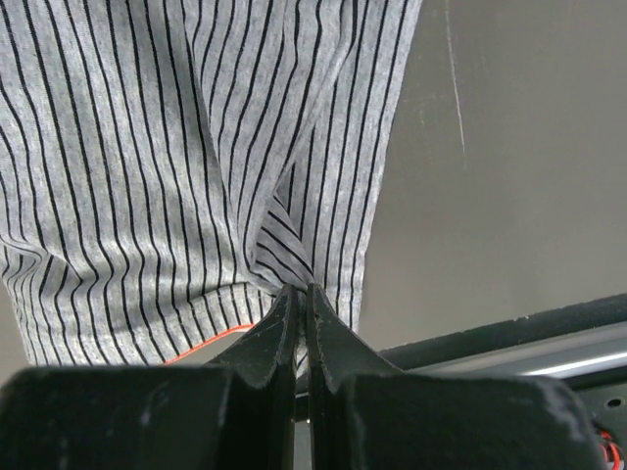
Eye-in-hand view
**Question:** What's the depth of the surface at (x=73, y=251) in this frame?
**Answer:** 6 inches from the camera.

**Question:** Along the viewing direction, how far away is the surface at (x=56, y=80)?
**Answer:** It's 5 inches away.

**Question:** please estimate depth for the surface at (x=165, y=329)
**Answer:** It's 7 inches away.

